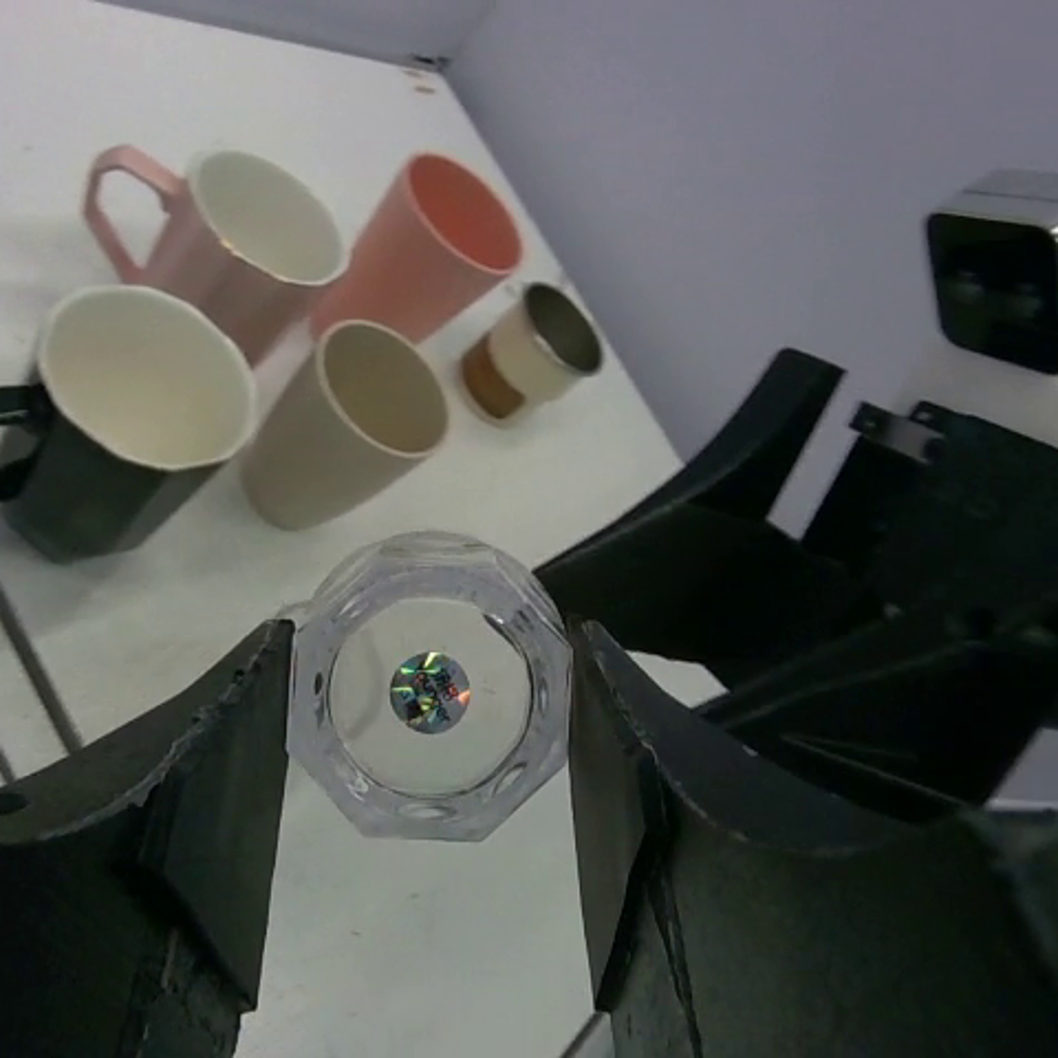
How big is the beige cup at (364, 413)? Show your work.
Physical span: about 11.7 cm
Edges: (286, 528), (411, 346)
Span in the image = sqrt((411 - 286)^2 + (528 - 346)^2) = 221 px
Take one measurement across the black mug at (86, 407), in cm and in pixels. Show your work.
Physical span: about 8.2 cm
Edges: (36, 340), (168, 516)
Span in the image = sqrt((168 - 36)^2 + (516 - 340)^2) = 220 px
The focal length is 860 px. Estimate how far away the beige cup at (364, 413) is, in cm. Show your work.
Depth = focal length * physical span / span in the image = 860 * 11.7 / 221 = 45.5 cm
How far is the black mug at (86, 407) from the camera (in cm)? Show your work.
Depth = focal length * physical span / span in the image = 860 * 8.2 / 220 = 32.1 cm
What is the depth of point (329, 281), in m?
0.41
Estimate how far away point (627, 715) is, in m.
0.10
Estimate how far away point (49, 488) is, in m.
0.33
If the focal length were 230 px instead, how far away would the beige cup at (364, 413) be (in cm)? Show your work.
Depth = focal length * physical span / span in the image = 230 * 11.7 / 221 = 12.2 cm
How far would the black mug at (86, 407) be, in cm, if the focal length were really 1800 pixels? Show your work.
Depth = focal length * physical span / span in the image = 1800 * 8.2 / 220 = 67.1 cm
